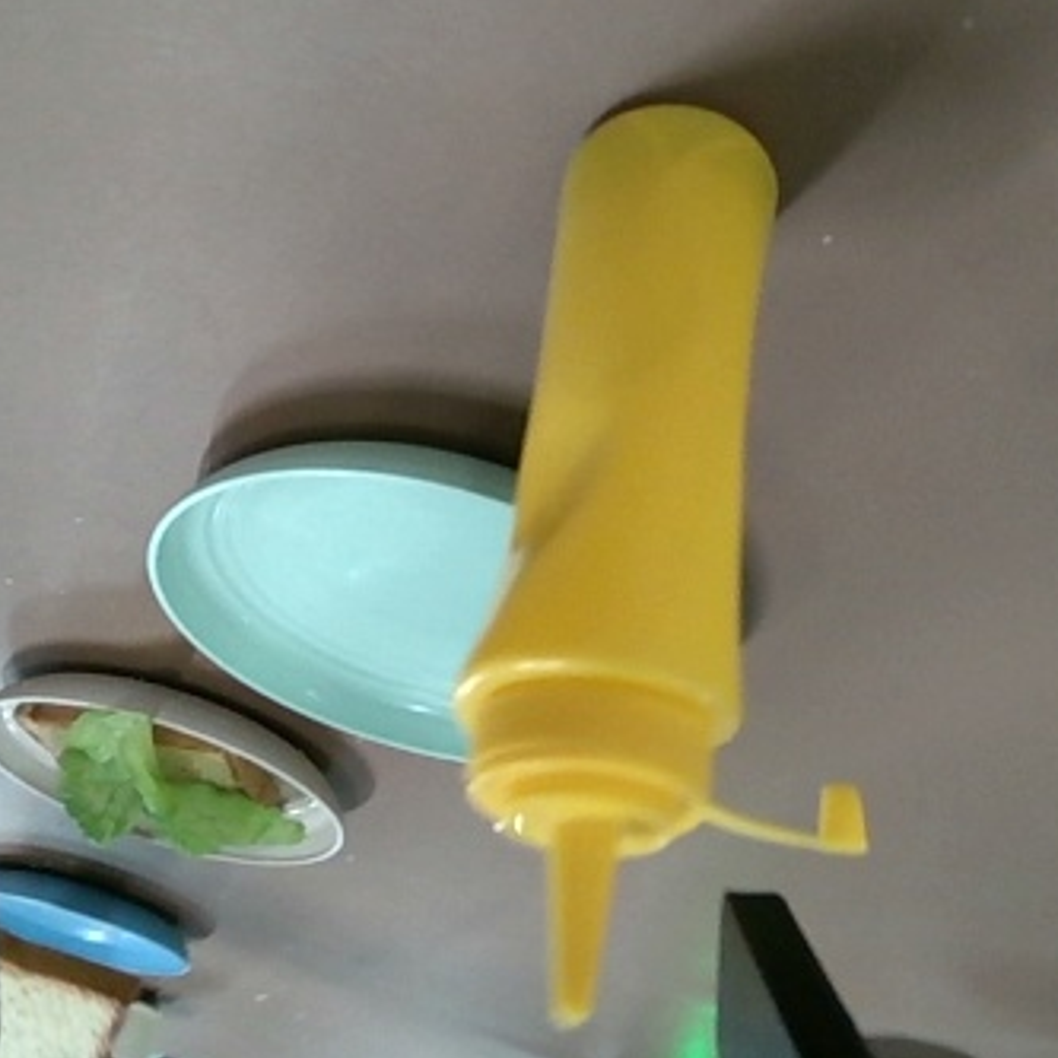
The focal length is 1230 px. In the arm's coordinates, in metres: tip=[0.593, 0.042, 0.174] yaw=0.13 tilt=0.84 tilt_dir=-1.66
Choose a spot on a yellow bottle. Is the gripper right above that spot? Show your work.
Yellow bottle: at (595, 697)
Where the gripper would land: (578, 150)
Offset right in the image ≈ 0.024 m
Offset up in the image ≈ 0.003 m
Image right, in the arm's axes = (cos(yaw), sin(yaw)) = (cos(0.13), sin(0.13)) = (0.992, 0.130)
Image up, in the arm's axes = (-sin(yaw), cos(yaw)) = (-0.130, 0.992)
Move = offset right * image right + offset up * image up = 0.024 * (0.992, 0.130) + 0.003 * (-0.130, 0.992) = (0.023, 0.006) m
Goal = tip + move = (0.593, 0.042) + (0.023, 0.006) = (0.616, 0.048) m
Length of the move = sqrt(0.023^2 + 0.006^2) = 0.024 m
Lined up (within 0.02 m)? 0.024 >= 0.02, so no
